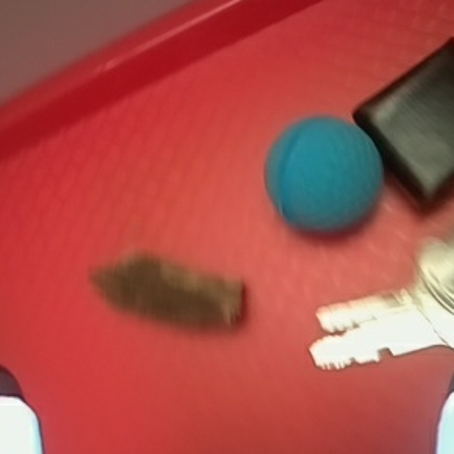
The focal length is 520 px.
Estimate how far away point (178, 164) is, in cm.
21.6
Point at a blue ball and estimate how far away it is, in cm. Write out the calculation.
Position in the image: (323, 166)
Endpoints: (266, 174), (381, 174)
Size in the image = 381 − 266 = 115 px
True size ≈ 4.0 cm
Distance = focal length × true size ÷ size in the image = 520 × 4.0 ÷ 115 = 18.1 cm
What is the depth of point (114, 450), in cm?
20.0
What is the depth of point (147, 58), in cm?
22.0
